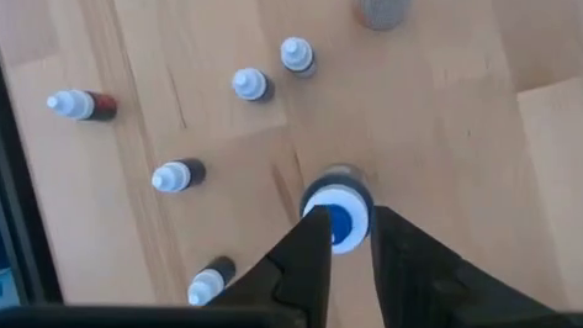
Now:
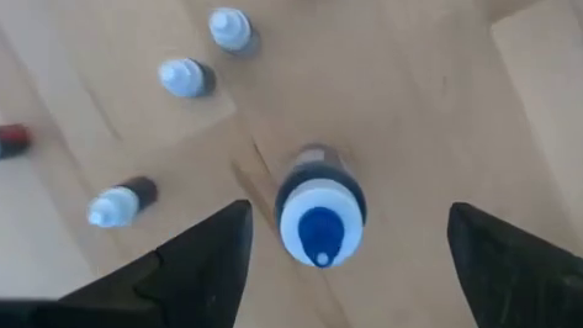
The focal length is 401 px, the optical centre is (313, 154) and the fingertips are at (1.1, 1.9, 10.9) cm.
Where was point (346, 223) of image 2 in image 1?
[355, 222]
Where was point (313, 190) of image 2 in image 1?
[334, 188]
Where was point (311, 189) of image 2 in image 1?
[332, 187]
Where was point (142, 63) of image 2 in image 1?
[219, 66]
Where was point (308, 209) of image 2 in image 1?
[328, 203]
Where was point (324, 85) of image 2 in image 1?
[364, 116]
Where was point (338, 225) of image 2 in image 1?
[348, 221]
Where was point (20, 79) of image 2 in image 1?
[122, 60]
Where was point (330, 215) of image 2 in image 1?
[344, 212]
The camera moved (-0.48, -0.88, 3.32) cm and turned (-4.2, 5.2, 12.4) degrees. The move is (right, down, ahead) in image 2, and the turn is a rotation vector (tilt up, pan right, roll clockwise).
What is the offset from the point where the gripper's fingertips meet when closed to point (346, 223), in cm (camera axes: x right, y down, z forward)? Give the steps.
Match in image 1: (355, 222)
Lens distortion: small
Without the rotation = (355, 222) rotated by (4.2, -5.2, -12.4) degrees = (329, 185)
Disparity in y = 185 - 223 = -38 px
Pixels from centre = 185 - 154 = 31 px
Depth = (focal length × move down - pixels from centre × move ahead) / disparity = (401 × (-0.88) - 31 × 3.32) / (-38) = (-352.88 - 102.92) / (-38) = -455.8 / (-38) = 12.0 cm
Right of the camera = (x - centre x) × depth / focal length = (346 - 313) × 12.0 / 401 = 1.0 cm
Down from the camera = (y - centre y) × depth / focal length = (223 - 154) × 12.0 / 401 = 2.1 cm
From the fingertips = (right, down, depth) - fingertips = (1.0, 2.1, 12.0) - (1.1, 1.9, 10.9) = (-0.1, 0.2, 1.1) cm
Between the fingers? maybe
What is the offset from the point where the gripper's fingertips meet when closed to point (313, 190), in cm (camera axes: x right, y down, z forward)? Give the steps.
Match in image 1: (334, 188)
Lens distortion: small
Without the rotation = (334, 188) rotated by (4.2, -5.2, -12.4) degrees = (301, 157)
Disparity in y = 157 - 190 = -33 px
Pixels from centre = 157 - 154 = 3 px
Depth = (focal length × move down - pixels from centre × move ahead) / disparity = (401 × (-0.88) - 3 × 3.32) / (-33) = (-352.88 - 9.96) / (-33) = -362.84 / (-33) = 11.0 cm
Right of the camera = (x - centre x) × depth / focal length = (313 - 313) × 11.0 / 401 = 0.0 cm
Down from the camera = (y - centre y) × depth / focal length = (190 - 154) × 11.0 / 401 = 1.0 cm
From the fingertips = (right, down, depth) - fingertips = (0.0, 1.0, 11.0) - (1.1, 1.9, 10.9) = (-1.1, -0.9, 0.1) cm
Between the fingers? yes
